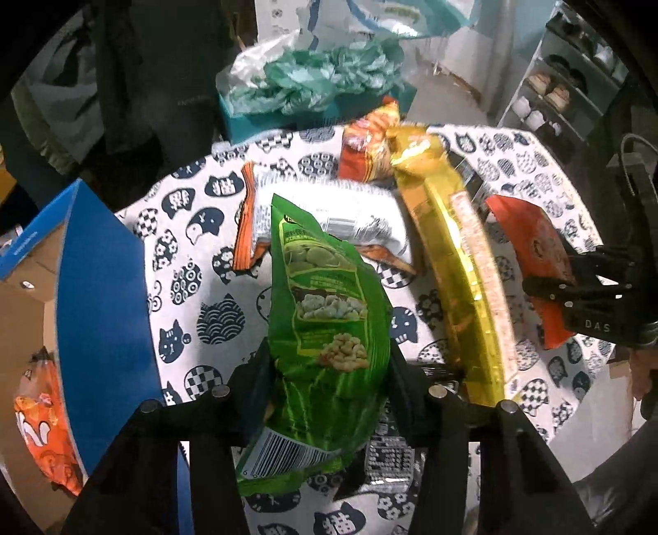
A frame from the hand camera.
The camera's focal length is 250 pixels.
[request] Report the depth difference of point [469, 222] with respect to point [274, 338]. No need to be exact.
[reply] 4 cm
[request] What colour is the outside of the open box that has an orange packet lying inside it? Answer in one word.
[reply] Blue
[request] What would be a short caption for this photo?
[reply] Assorted snack packets on a patterned table
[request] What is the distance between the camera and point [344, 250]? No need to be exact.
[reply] 11 cm
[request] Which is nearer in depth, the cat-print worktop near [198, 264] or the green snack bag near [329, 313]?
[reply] the green snack bag
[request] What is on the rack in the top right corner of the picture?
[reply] Several pairs of shoes are on the rack.
